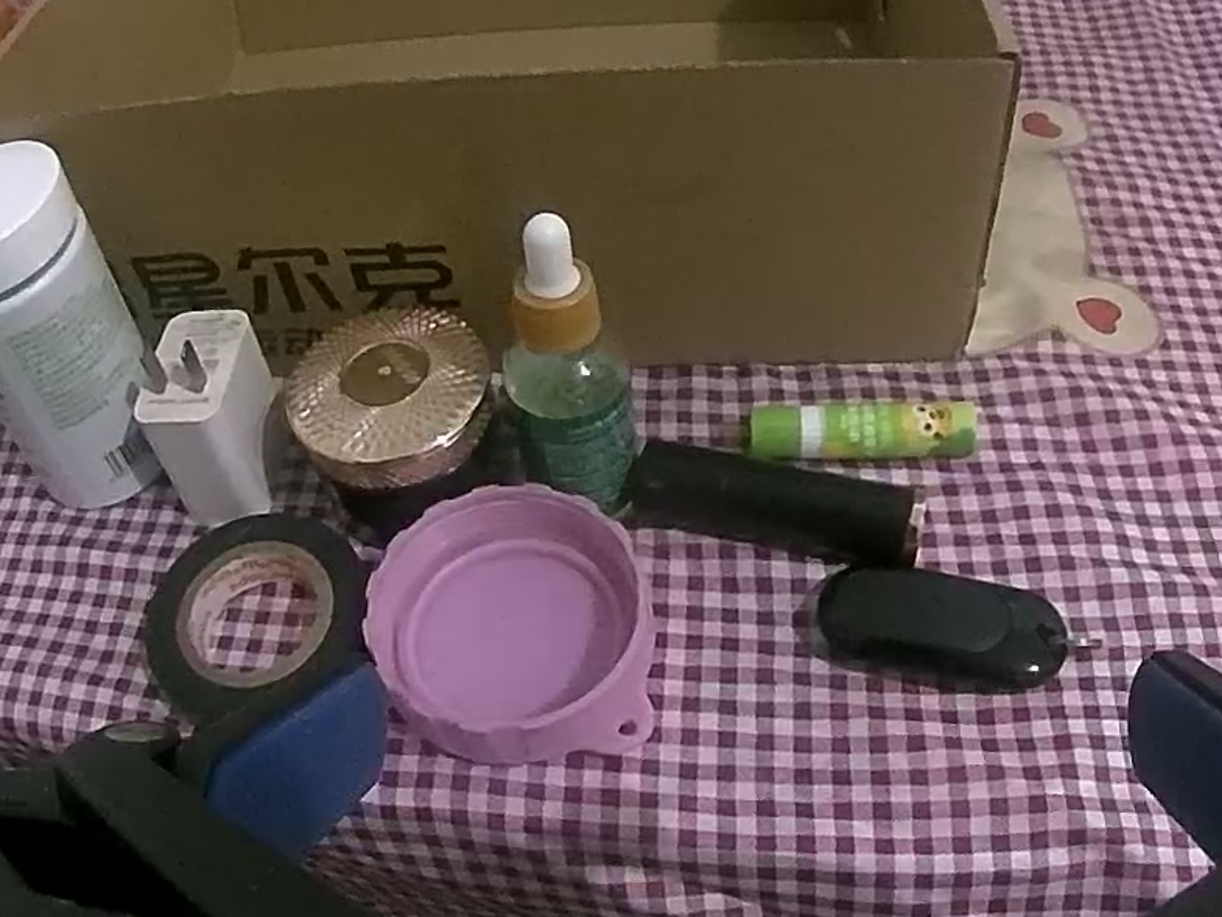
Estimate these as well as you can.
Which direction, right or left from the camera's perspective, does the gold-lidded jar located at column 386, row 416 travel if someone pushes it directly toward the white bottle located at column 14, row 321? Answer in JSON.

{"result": "left"}

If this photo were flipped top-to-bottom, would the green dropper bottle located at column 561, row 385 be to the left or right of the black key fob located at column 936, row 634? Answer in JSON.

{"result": "left"}

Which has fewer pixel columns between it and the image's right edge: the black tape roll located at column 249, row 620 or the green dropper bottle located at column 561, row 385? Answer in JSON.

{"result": "the green dropper bottle"}

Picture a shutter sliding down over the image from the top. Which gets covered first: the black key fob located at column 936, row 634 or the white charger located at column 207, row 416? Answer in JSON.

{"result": "the white charger"}

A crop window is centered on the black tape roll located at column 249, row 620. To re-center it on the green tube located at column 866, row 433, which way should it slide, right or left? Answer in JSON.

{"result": "right"}

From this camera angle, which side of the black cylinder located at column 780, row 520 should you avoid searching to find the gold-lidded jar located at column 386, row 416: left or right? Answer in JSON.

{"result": "right"}

